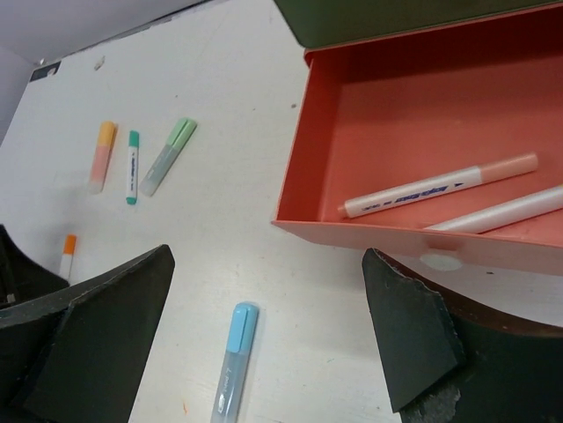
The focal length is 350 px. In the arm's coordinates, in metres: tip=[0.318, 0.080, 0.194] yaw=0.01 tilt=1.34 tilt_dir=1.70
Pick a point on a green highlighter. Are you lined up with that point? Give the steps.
Green highlighter: at (185, 128)
Spot straight below the gripper: (365, 312)
Offset right in the image ≈ -0.213 m
Offset up in the image ≈ 0.247 m
Image right, in the arm's axes = (cos(yaw), sin(yaw)) = (cos(0.01), sin(0.01)) = (1.000, 0.010)
Image up, in the arm's axes = (-sin(yaw), cos(yaw)) = (-0.010, 1.000)
Move = offset right × image right + offset up × image up = -0.213 × (1.000, 0.010) + 0.247 × (-0.010, 1.000) = (-0.215, 0.245) m
New position = tip + move = (0.318, 0.080) + (-0.215, 0.245) = (0.103, 0.325) m
Length of the move = √((-0.215)² + 0.245²) = 0.326 m
Lined up (within 0.02 m)? 0.326 ≥ 0.02, so no
